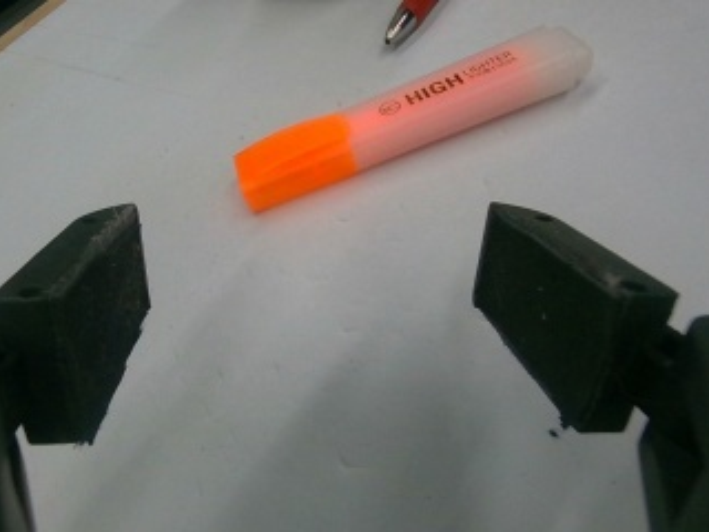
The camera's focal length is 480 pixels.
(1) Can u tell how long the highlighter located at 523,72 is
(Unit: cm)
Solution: Best guess, 12.0 cm.
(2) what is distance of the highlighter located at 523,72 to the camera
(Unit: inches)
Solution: I'd estimate 6.0 in.
